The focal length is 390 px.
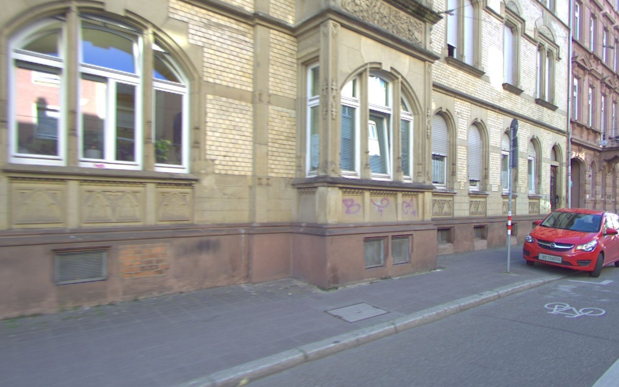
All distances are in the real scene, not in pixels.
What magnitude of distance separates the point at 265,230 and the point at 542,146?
1345 cm

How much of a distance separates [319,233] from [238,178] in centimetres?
170

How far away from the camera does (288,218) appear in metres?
7.32

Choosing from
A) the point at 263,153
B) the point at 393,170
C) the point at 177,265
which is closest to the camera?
the point at 177,265

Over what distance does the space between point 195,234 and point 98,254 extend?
1349 mm

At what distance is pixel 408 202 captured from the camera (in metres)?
8.17

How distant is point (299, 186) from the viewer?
7.33 meters

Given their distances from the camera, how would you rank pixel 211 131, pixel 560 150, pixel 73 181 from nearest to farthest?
pixel 73 181
pixel 211 131
pixel 560 150

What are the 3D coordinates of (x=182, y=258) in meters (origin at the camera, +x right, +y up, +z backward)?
(-1.98, -0.98, -6.08)

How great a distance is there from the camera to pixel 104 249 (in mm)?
5503

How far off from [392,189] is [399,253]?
1.27m

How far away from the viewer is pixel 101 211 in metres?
5.54

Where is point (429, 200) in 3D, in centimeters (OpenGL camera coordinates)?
(267, -14, -850)

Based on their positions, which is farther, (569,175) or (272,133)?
(569,175)

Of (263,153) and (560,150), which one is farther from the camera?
(560,150)

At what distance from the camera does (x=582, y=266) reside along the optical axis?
332 inches

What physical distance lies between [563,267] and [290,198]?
701cm

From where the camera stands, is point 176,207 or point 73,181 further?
point 176,207

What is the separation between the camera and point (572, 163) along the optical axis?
64.0ft

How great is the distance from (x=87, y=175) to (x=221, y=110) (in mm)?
2269

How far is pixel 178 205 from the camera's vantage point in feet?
20.4

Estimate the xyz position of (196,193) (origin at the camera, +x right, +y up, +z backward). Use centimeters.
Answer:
(-183, -1, -634)

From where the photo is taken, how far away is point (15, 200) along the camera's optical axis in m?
4.91
